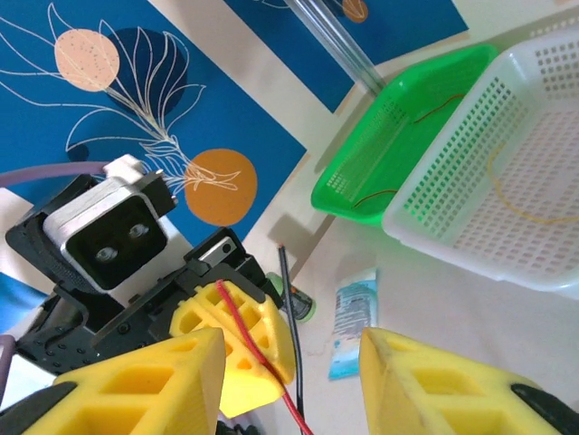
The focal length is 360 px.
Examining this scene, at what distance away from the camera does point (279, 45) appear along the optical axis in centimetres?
76.2

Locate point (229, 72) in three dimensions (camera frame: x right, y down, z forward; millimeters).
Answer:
(-119, -297, 725)

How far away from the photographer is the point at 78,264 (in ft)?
0.516

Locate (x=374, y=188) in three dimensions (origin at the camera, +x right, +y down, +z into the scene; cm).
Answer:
(18.5, -6.2, 75.2)

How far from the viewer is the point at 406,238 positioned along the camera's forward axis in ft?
1.479

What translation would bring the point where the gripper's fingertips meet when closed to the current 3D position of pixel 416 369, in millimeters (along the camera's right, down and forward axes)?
(24, -4, -24)

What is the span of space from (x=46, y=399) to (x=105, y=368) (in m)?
0.011

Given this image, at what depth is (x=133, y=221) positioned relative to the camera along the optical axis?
0.551 feet

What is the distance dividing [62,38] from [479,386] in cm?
75.6

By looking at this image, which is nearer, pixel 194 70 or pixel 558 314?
pixel 558 314

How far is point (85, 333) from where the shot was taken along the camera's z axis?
259mm

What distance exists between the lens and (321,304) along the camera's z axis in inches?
26.01

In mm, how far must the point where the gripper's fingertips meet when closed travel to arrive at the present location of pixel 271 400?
76

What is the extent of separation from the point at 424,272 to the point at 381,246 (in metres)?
0.115

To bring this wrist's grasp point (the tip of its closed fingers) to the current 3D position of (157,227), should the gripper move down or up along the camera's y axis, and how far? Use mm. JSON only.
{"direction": "up", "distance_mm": 28}

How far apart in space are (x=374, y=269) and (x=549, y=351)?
0.910ft

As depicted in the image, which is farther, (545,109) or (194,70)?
(194,70)

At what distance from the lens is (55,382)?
65 millimetres

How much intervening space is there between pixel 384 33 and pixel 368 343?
780 millimetres

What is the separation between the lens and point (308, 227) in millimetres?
851

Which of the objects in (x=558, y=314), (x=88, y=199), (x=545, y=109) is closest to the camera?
(x=88, y=199)

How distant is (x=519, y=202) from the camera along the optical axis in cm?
47.4

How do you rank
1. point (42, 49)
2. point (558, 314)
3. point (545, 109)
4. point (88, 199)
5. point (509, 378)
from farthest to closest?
point (42, 49), point (545, 109), point (558, 314), point (88, 199), point (509, 378)

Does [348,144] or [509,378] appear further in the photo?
[348,144]

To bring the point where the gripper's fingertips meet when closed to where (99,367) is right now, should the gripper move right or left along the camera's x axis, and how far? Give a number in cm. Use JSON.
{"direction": "left", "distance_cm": 3.9}

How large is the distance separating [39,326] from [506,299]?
1.567 feet

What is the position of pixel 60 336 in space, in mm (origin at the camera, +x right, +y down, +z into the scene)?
(-172, 90, 266)
